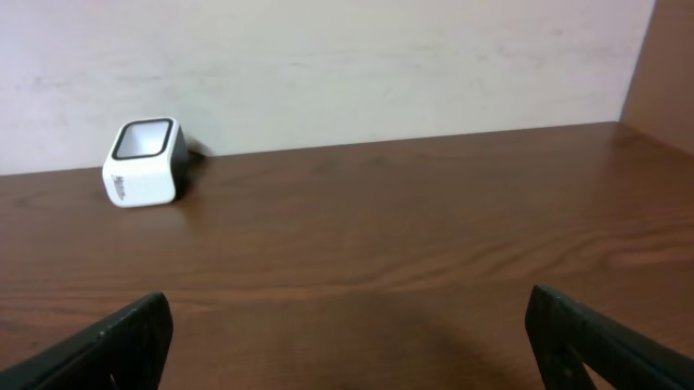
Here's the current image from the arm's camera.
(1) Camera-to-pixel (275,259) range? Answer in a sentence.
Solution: From the viewpoint of this photo, pixel (275,259) is 14.5in away.
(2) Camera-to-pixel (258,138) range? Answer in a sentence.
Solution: From the viewpoint of this photo, pixel (258,138) is 23.3in away.
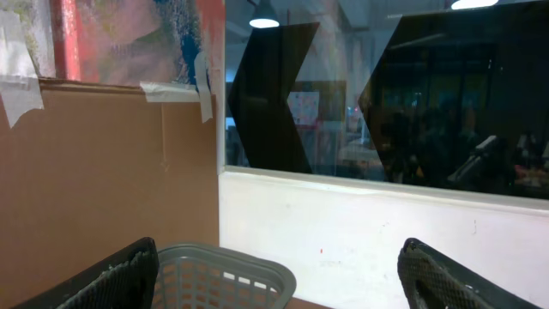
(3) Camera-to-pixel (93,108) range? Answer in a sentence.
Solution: From the viewpoint of this photo, pixel (93,108) is 20.0in away.
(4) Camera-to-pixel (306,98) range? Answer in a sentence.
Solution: From the viewpoint of this photo, pixel (306,98) is 31.5in away.
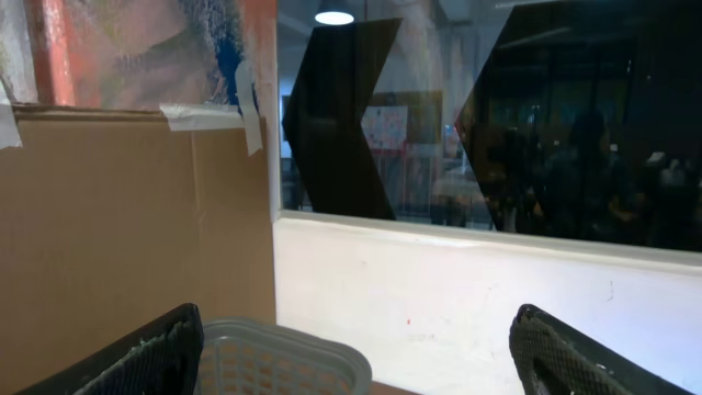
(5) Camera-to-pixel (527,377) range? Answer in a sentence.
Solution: From the viewpoint of this photo, pixel (527,377) is 3.4in away.
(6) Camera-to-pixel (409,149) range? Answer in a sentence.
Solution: From the viewpoint of this photo, pixel (409,149) is 30.2in away.
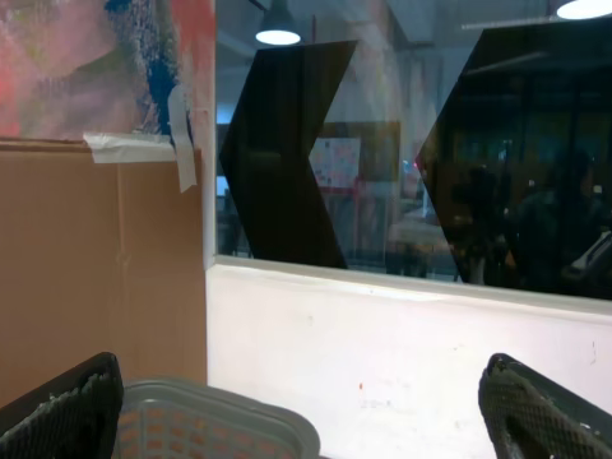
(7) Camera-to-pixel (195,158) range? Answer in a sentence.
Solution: From the viewpoint of this photo, pixel (195,158) is 32.3in away.
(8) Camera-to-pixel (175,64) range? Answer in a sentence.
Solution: From the viewpoint of this photo, pixel (175,64) is 29.5in away.
